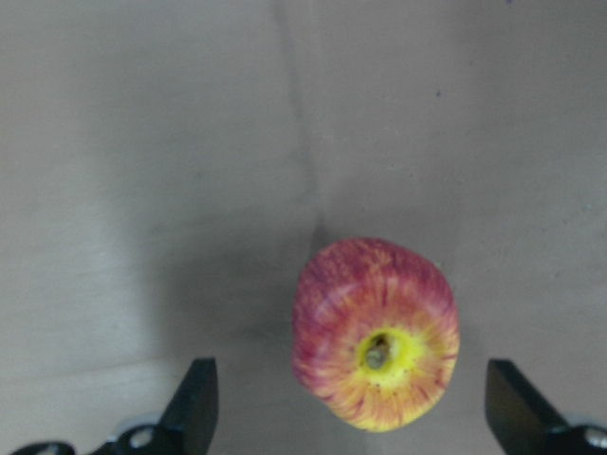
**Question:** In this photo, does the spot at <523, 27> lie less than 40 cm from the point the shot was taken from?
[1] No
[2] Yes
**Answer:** 2

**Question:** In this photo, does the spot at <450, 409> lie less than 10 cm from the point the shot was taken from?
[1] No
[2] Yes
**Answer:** 1

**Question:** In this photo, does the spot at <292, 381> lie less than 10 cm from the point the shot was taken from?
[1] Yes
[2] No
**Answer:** 2

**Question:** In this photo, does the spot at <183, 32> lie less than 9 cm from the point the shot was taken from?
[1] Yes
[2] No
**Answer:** 2

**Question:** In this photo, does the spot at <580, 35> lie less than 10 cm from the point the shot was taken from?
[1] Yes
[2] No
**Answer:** 2

